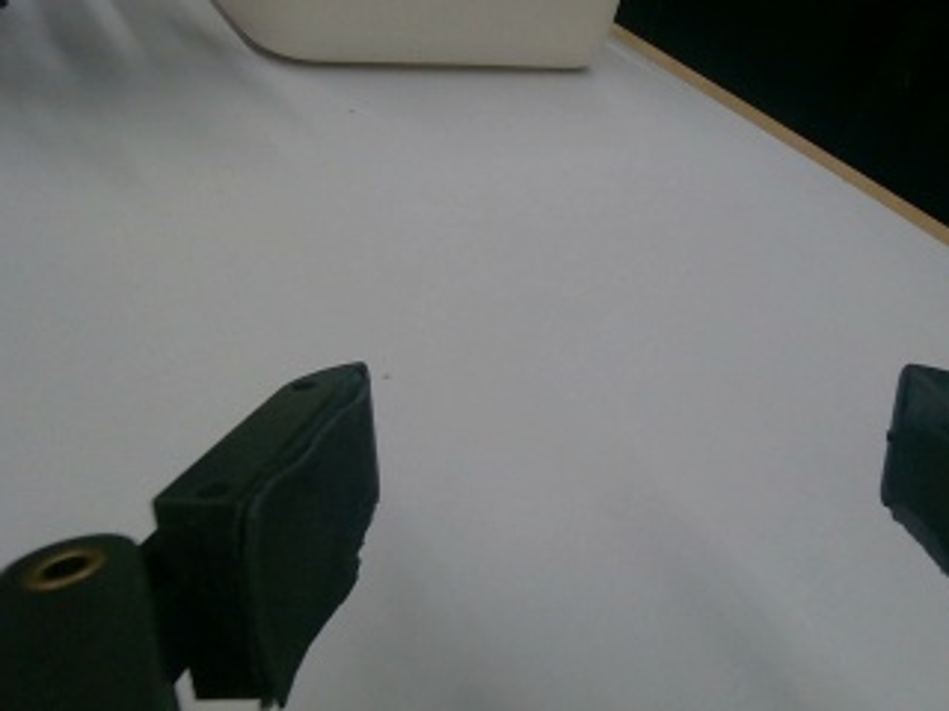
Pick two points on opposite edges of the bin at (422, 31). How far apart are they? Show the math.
Real span: about 22.4 cm
Edge pixels: (244, 35), (606, 35)
Span in pixels = 606 - 244 = 362 px
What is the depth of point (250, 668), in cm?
6.5
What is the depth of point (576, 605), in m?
0.16
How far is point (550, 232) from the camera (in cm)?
28.6
